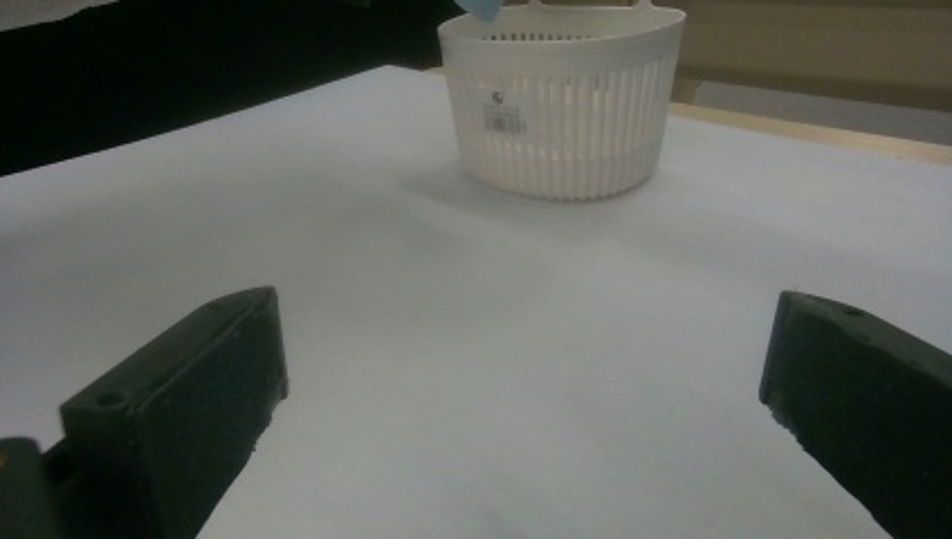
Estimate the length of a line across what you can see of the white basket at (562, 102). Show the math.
Actual span ≈ 14.4 cm
Opposite edges: (450, 99), (670, 99)
Span in the image = 670 - 450 = 220 px
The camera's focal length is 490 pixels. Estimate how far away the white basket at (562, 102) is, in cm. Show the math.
Depth = focal length * actual span / span in the image = 490 * 14.4 / 220 = 32.1 cm
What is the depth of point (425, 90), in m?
0.558
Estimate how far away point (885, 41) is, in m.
1.243
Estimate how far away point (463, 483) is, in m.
0.171
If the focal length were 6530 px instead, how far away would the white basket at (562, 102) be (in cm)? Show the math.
Depth = focal length * actual span / span in the image = 6530 * 14.4 / 220 = 427.4 cm
